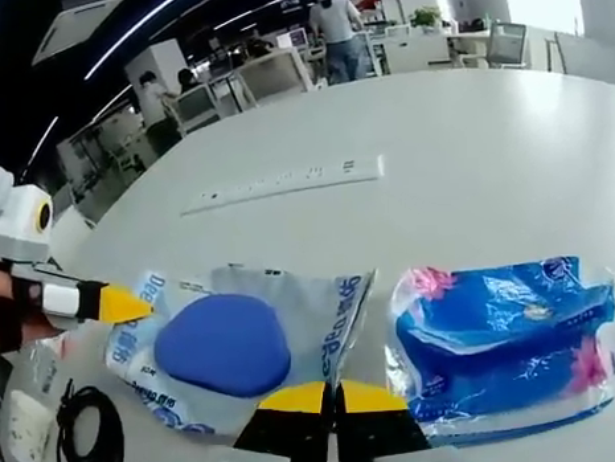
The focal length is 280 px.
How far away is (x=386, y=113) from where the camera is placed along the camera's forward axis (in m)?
0.438

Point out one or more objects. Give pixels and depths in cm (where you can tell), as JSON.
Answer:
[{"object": "paper cup", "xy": [20, 428]}, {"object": "blue wipes pack", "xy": [504, 343], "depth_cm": 9.7}, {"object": "coiled black cable", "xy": [87, 440]}]

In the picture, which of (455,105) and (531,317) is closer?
(531,317)

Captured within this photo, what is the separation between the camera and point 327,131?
44.5 centimetres

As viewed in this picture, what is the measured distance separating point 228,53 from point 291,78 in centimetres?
174.7

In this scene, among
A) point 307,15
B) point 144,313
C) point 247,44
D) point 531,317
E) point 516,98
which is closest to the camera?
point 531,317

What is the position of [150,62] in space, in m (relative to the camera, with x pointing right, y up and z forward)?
(-3.206, 3.449, 4.221)

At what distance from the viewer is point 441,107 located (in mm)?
402

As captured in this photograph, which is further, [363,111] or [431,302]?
[363,111]

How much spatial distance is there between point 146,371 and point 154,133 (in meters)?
3.706

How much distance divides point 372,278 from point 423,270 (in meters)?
0.037

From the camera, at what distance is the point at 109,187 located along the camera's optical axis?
422.0cm

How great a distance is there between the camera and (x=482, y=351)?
0.101 m

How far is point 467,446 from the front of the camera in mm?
88

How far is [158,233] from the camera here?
37.9cm

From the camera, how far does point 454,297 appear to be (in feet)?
0.488

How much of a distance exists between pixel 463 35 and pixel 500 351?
312.2 cm

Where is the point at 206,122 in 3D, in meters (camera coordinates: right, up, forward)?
(-1.035, 1.123, 2.589)
